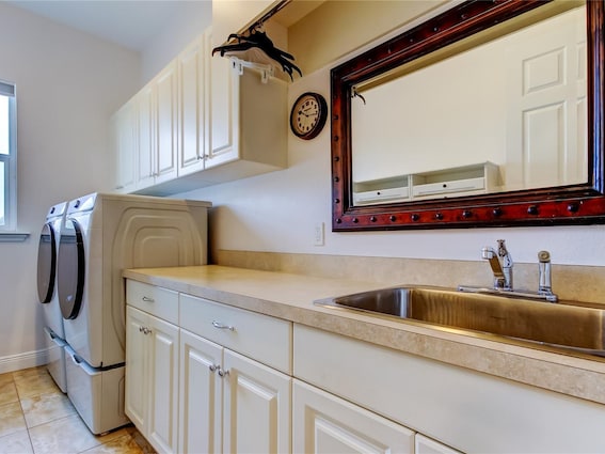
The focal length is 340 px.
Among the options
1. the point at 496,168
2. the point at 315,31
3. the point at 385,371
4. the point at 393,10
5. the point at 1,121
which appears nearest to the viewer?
the point at 385,371

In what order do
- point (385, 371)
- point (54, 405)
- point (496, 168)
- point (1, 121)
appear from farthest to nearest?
1. point (1, 121)
2. point (54, 405)
3. point (496, 168)
4. point (385, 371)

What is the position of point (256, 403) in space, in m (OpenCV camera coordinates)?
(-0.15, 0.56, 1.06)

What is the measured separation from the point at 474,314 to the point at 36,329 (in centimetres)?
329

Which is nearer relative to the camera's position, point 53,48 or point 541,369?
point 541,369

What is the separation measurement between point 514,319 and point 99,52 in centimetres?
381

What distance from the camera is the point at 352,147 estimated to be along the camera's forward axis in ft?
5.21

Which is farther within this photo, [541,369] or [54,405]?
[54,405]

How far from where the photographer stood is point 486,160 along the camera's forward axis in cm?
120

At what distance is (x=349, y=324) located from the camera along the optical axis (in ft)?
2.71

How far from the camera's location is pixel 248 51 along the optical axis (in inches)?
64.1

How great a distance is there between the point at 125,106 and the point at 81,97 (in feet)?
1.85

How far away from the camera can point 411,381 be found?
2.37 feet

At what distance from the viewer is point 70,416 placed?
2.00 meters

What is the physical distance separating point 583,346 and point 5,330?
3.60 metres

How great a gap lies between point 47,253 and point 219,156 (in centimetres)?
156

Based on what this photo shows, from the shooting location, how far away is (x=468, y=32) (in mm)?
1236

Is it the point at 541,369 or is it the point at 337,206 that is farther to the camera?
the point at 337,206

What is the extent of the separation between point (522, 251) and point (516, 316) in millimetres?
218

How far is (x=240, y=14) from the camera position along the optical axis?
1.60 metres

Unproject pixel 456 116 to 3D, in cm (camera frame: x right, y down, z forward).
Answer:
(58, -41, 129)

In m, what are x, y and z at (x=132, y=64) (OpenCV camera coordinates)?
(-1.71, -1.63, 3.32)

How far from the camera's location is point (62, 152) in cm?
290
